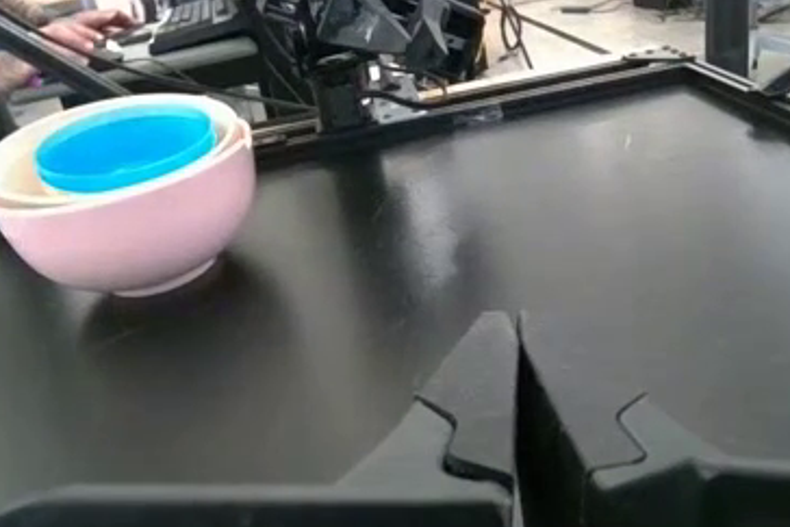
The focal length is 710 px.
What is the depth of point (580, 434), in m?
0.067
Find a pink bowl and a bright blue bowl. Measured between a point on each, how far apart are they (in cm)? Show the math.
Pink bowl: pixel (126, 243), depth ~ 47.1 cm
Bright blue bowl: pixel (122, 146), depth ~ 57.5 cm
Difference in the image plane ~ 9.1 cm
Depth difference = 57.5 - 47.1 = 10.4 cm
Distance = sqrt(difference in the image plane**2 + depth difference**2) = sqrt(9.1**2 + 10.4**2) = 13.8 cm
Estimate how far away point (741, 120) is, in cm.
68.4
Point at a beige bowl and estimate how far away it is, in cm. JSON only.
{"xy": [11, 178], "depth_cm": 50.0}
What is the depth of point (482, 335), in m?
0.092
